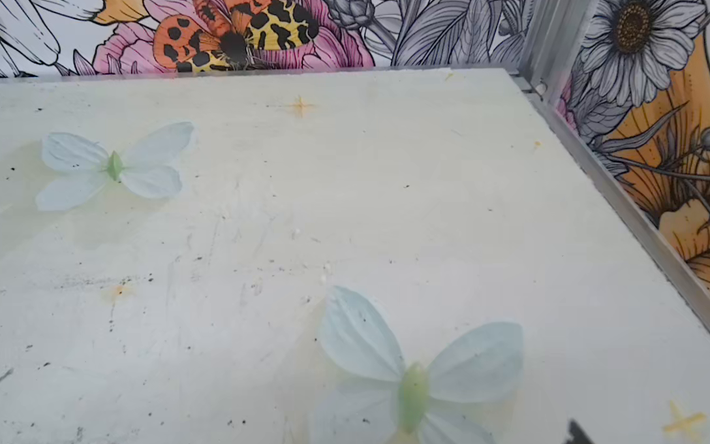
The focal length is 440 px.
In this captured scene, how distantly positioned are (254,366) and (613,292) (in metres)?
0.20

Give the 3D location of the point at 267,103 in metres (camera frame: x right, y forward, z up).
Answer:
(-0.073, 0.360, 0.092)

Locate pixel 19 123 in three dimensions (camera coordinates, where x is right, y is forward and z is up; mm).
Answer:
(-256, 325, 70)

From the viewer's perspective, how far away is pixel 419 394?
8.08 inches

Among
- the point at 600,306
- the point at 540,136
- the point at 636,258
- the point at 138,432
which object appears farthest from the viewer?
the point at 540,136

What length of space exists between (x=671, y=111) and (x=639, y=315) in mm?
175

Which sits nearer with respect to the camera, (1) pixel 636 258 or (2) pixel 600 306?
(2) pixel 600 306

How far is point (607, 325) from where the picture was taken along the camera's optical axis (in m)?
0.24

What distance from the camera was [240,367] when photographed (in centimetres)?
20.9

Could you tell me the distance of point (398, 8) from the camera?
0.42 metres

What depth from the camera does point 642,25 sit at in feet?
1.15

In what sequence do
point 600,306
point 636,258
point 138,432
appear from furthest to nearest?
point 636,258 > point 600,306 > point 138,432

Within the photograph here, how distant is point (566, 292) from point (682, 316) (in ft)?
0.20

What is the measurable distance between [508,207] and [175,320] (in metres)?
0.21

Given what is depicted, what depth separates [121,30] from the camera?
388mm

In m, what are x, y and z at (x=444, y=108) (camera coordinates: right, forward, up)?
(0.075, 0.370, 0.090)

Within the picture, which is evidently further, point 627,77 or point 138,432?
point 627,77

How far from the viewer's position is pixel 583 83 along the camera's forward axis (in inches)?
16.56

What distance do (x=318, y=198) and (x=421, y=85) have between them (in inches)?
6.51

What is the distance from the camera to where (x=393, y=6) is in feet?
1.36

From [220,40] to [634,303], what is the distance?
384 mm

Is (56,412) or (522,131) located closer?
(56,412)

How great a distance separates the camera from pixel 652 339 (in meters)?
0.23
